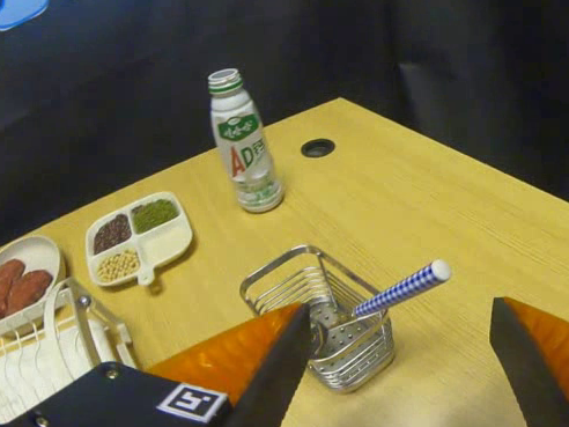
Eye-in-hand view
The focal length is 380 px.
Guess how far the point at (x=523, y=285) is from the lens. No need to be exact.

Roughly 29 cm from the viewpoint.

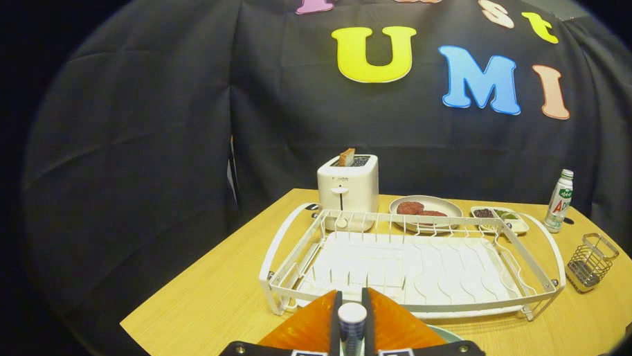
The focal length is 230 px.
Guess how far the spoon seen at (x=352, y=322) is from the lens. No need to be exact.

Roughly 9 cm from the viewpoint.

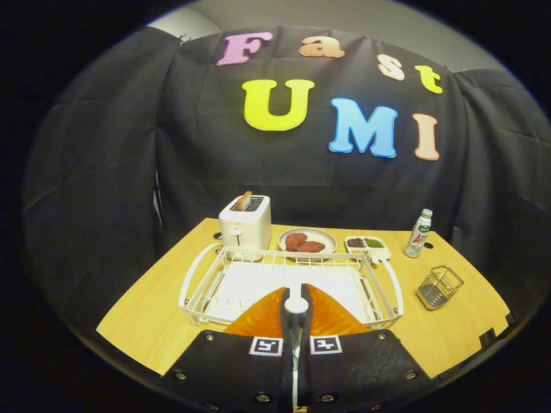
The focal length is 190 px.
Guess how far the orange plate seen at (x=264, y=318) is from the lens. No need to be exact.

Roughly 9 cm from the viewpoint.

